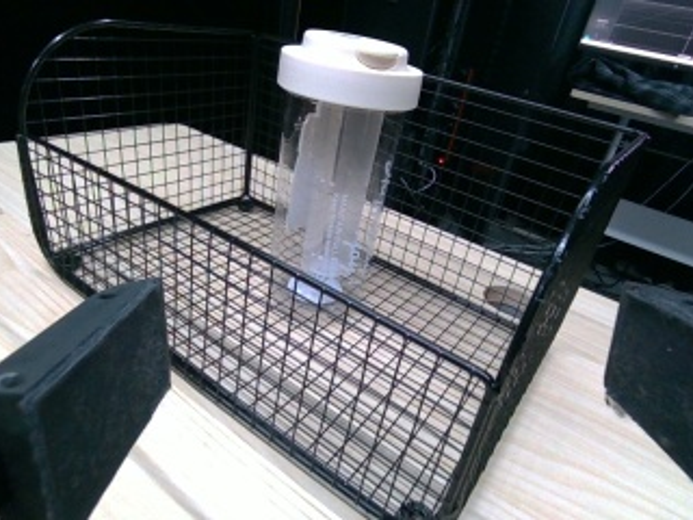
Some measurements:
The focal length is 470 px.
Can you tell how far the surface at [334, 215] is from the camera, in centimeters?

Around 28.9 cm.

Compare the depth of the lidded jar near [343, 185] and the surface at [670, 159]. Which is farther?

The surface at [670, 159] is farther.

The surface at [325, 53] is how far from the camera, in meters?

The depth is 0.248 m.

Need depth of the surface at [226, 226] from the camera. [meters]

Maybe 0.437 m.

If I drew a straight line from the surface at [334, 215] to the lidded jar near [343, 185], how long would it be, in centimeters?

That's roughly 2.0 cm.

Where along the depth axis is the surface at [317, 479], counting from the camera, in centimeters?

Its depth is about 22.9 cm.

